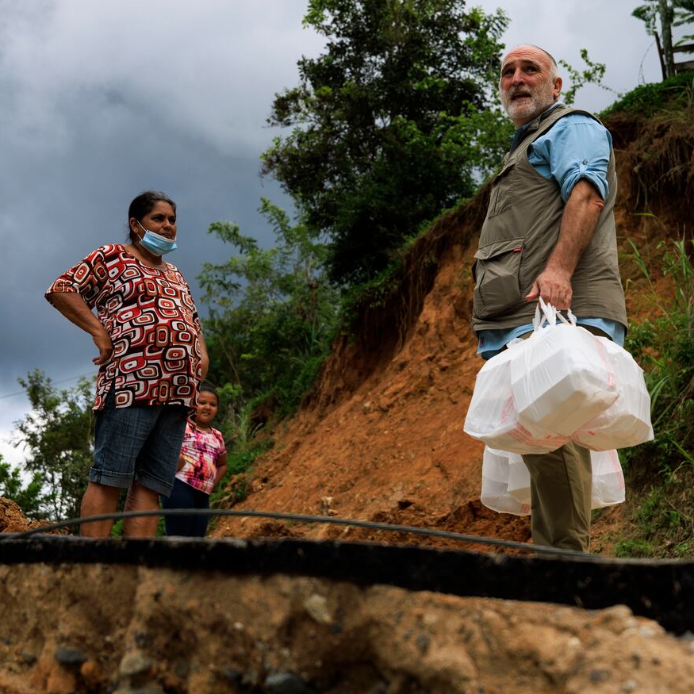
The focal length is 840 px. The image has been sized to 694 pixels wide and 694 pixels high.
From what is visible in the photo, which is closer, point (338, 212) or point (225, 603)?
point (225, 603)

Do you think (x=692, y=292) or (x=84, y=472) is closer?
(x=692, y=292)

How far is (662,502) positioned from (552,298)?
2.77 m

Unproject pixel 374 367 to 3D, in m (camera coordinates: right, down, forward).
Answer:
(0.40, 0.30, 12.18)

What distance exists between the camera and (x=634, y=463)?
223 inches

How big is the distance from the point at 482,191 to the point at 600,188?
7292 mm

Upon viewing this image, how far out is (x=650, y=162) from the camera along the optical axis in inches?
331

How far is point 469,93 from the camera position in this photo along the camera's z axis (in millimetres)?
19222

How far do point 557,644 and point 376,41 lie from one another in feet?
64.8

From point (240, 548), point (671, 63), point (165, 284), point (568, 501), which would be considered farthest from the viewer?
point (671, 63)

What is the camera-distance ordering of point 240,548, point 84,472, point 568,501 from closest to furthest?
point 240,548 → point 568,501 → point 84,472

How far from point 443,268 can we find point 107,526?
7573mm

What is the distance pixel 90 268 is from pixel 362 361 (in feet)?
27.5

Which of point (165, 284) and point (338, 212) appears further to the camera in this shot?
point (338, 212)

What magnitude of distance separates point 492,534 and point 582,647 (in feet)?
16.5

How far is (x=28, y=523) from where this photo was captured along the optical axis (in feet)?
15.1

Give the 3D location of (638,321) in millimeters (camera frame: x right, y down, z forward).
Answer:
(2538, -221, 7274)

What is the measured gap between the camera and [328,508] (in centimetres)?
871

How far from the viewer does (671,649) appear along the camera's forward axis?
132 centimetres

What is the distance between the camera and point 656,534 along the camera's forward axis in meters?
5.04

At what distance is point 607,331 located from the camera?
3103mm

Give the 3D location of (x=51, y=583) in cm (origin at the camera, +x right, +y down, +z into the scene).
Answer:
(-74, 59, 212)

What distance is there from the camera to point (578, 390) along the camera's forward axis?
103 inches
